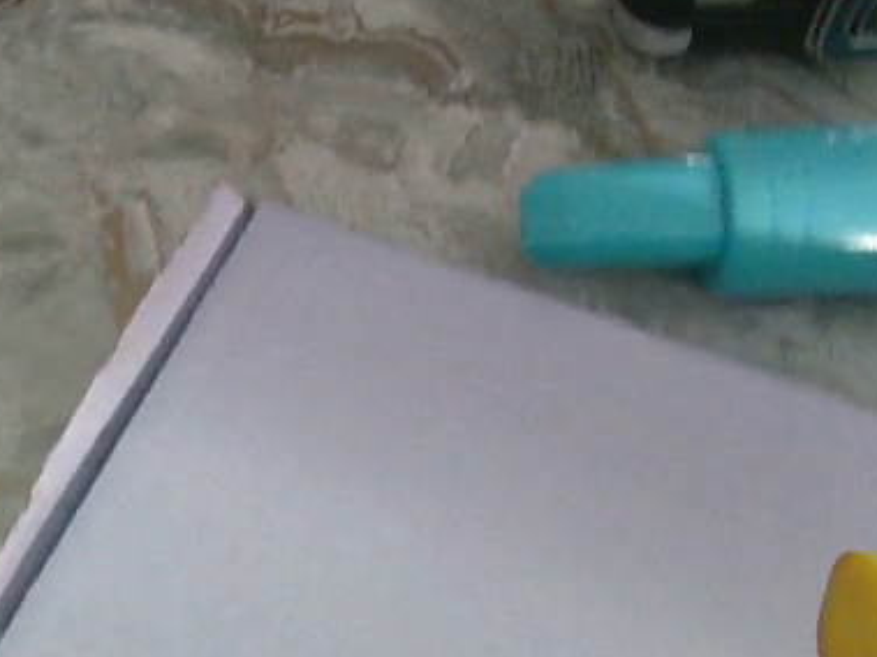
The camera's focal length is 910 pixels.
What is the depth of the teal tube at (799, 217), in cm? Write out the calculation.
Real span ≈ 3.1 cm
Opposite edges: (795, 130), (804, 294)
Span in pixels = √((804 − 795)² + (294 − 130)²) = 164 px
Distance from the camera = focal length × real span ÷ span in pixels = 910 × 3.1 ÷ 164 = 17.2 cm
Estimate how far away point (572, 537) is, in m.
0.15
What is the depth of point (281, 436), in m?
0.16
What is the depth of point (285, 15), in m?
0.24
